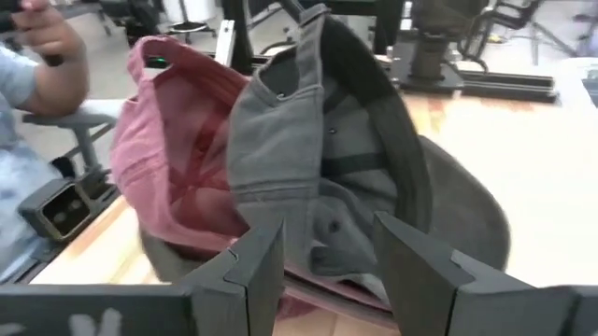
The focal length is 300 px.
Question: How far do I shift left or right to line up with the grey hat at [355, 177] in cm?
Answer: About 4.0 centimeters to the right.

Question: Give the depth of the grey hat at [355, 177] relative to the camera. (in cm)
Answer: That's 27.5 centimeters.

